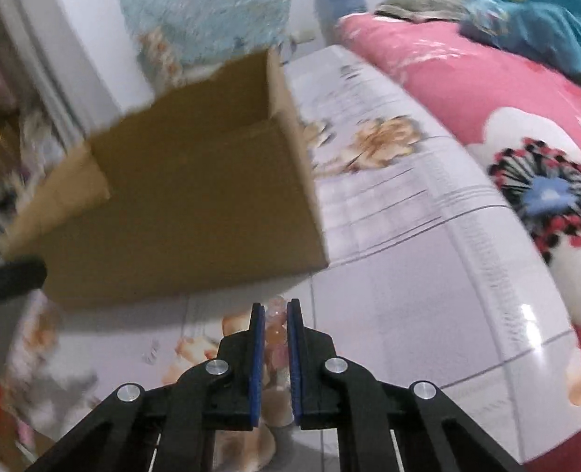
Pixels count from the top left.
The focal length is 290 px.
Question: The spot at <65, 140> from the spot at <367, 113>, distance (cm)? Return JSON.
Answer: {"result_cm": 196.3}

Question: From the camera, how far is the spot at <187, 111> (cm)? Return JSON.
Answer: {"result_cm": 30.9}

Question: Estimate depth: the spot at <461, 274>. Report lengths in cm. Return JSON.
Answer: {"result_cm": 14.4}

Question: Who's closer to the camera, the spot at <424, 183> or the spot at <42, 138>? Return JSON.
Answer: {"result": "spot at <424, 183>"}

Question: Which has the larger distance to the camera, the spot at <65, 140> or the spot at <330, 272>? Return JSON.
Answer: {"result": "spot at <65, 140>"}

